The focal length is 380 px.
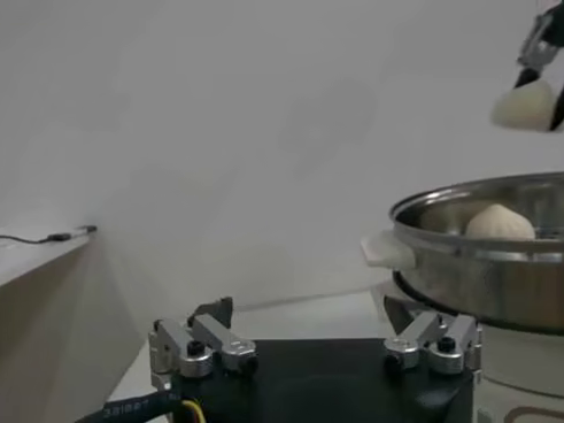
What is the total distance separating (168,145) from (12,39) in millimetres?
319

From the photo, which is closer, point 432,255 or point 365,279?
point 432,255

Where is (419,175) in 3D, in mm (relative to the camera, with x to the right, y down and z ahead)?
(264, -69, 717)

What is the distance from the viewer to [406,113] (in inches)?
27.27

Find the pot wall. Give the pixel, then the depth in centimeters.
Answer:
(539, 270), 26.8 centimeters

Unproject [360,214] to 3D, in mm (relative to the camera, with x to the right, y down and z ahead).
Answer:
(152, 6, 731)

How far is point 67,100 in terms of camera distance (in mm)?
686

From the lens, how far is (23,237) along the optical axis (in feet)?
2.399

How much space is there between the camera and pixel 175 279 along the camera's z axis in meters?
0.752

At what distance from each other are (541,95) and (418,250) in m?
0.229

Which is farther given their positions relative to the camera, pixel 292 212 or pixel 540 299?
pixel 292 212

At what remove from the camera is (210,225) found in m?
0.732

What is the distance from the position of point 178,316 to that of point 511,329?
24.80 inches

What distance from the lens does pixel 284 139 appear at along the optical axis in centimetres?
70.1

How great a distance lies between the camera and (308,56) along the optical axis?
0.673m

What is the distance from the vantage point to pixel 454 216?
0.500 m

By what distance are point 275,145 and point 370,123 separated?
7.13 inches
